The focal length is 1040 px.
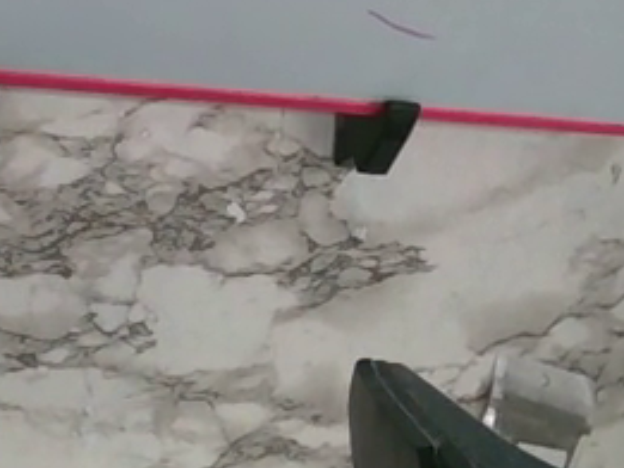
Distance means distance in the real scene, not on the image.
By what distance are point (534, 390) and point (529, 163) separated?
9.8 centimetres

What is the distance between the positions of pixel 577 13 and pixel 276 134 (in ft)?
0.37

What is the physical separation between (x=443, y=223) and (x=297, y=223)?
0.07 metres

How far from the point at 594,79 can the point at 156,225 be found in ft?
0.56

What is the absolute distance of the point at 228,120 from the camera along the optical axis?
38.0 cm

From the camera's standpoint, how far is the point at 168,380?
380 mm

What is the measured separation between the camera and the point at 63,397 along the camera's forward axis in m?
0.36

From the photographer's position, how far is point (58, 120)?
13.74 inches

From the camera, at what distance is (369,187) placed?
0.41 metres

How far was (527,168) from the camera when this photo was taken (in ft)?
1.48

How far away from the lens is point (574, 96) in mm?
401

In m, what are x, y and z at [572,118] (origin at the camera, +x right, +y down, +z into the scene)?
(0.098, -0.044, 0.413)

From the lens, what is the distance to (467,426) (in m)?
0.12

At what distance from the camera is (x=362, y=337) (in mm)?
419

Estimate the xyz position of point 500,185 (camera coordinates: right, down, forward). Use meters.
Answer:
(0.077, -0.020, 0.445)

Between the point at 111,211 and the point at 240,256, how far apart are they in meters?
0.05

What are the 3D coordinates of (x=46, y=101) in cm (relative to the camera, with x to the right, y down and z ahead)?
(-9.1, -4.5, 34.6)

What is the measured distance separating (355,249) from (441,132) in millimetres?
60
